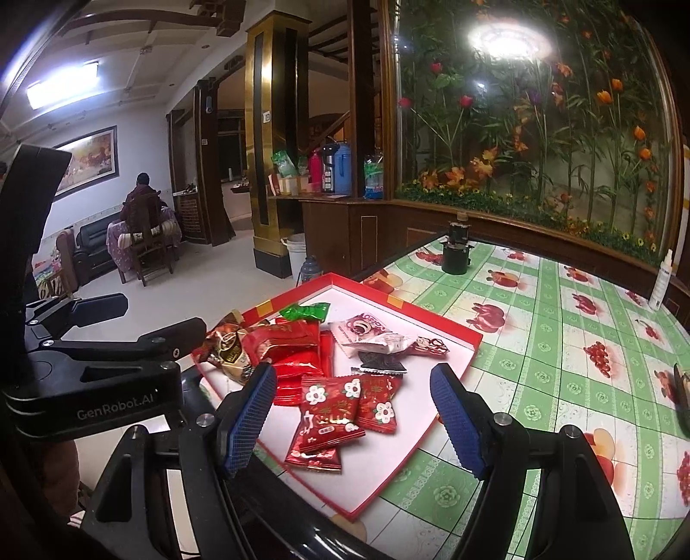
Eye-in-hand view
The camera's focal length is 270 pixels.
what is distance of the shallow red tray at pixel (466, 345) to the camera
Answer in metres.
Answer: Around 0.320 m.
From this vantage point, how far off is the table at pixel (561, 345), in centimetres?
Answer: Around 30.7 cm.
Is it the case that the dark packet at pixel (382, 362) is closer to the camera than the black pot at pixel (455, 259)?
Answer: Yes.
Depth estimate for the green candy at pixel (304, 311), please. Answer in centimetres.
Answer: Around 30.1 cm.
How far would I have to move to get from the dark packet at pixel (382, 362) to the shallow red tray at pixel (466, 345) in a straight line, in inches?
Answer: Around 5.2 in.
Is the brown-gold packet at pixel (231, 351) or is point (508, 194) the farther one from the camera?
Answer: Point (508, 194).
